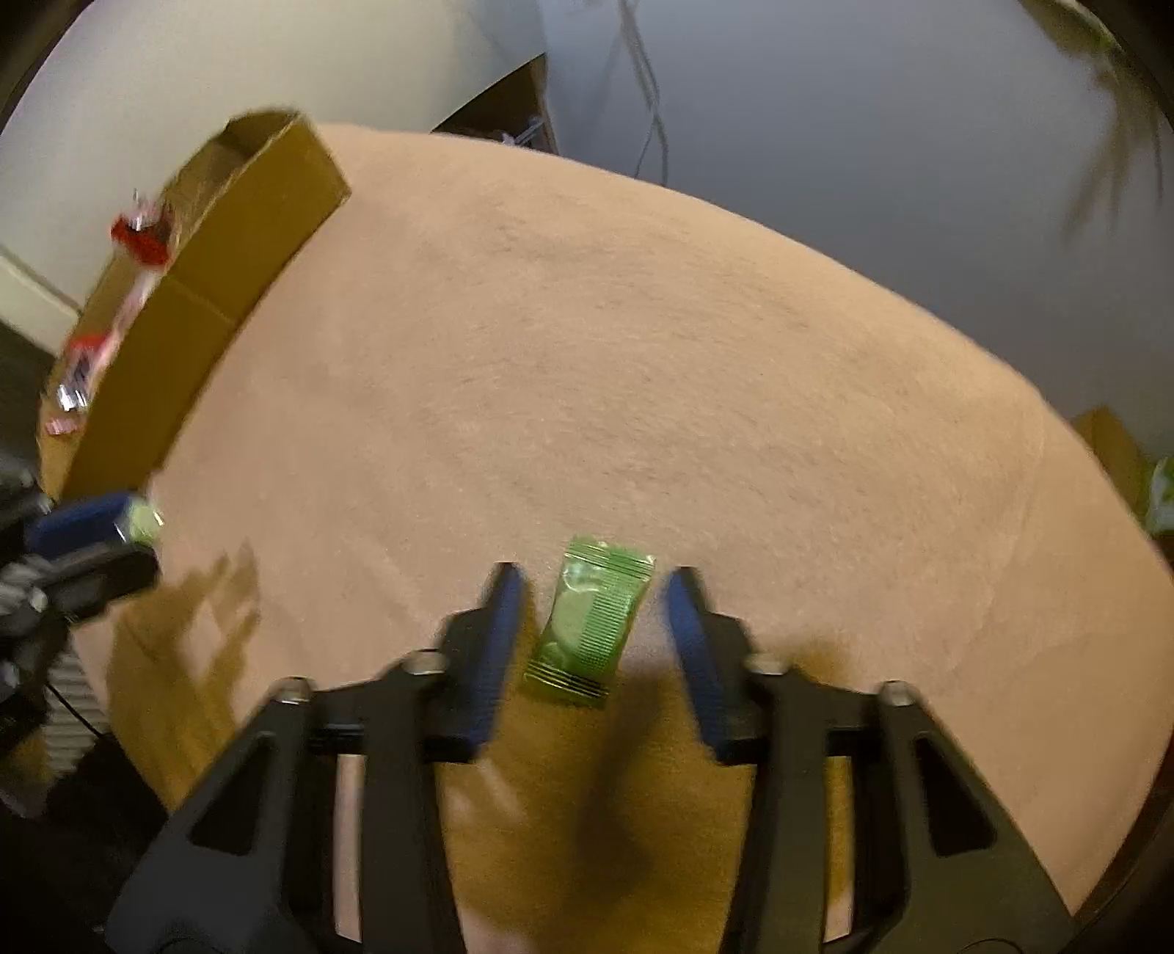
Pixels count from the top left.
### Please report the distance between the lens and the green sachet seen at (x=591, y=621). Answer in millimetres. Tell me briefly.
Depth: 109 mm.

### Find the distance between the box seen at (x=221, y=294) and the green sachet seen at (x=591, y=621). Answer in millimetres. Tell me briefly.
approx 243 mm

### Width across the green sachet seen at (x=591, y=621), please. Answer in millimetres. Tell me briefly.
roughly 21 mm

